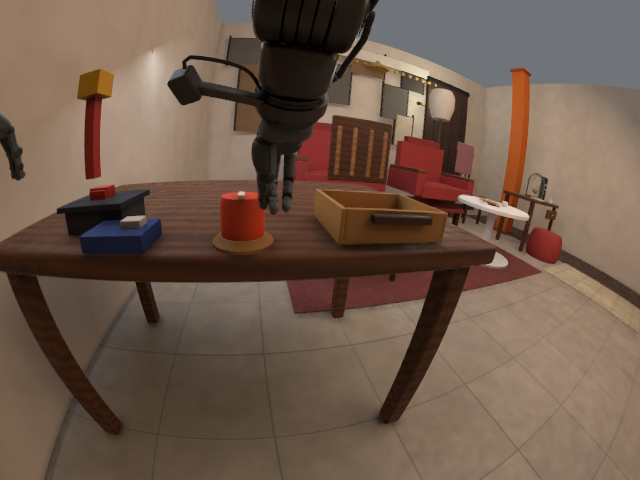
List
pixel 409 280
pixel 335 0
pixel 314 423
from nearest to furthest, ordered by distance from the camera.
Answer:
1. pixel 335 0
2. pixel 314 423
3. pixel 409 280

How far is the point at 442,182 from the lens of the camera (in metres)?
3.795

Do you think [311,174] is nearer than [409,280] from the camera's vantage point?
No

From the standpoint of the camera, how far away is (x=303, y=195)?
0.804m

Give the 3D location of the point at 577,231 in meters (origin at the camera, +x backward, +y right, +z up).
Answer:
(-2.864, 4.869, 0.161)

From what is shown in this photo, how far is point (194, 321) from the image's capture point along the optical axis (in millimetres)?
1232

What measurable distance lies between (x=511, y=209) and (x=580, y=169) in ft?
9.863

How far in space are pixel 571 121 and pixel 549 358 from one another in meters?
4.907

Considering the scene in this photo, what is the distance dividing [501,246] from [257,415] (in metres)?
3.735

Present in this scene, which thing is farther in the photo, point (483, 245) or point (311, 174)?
point (311, 174)

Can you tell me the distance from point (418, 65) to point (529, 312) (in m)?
5.132

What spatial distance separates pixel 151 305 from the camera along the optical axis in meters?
1.098

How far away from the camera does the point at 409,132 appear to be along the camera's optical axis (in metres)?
4.531

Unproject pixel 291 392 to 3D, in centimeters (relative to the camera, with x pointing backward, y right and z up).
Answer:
(-89.8, -11.9, -63.8)

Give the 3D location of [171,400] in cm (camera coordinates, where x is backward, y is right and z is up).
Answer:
(-73.6, -60.7, -65.6)

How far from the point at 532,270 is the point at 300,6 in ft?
10.995

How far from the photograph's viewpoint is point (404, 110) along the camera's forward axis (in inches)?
170.69

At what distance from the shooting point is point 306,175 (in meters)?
2.701

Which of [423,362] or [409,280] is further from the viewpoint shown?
[409,280]

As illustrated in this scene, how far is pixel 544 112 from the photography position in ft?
10.486

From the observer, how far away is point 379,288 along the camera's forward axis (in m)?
1.745

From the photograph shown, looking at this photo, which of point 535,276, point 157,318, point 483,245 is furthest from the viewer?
point 535,276

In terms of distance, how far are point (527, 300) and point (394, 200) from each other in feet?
6.752
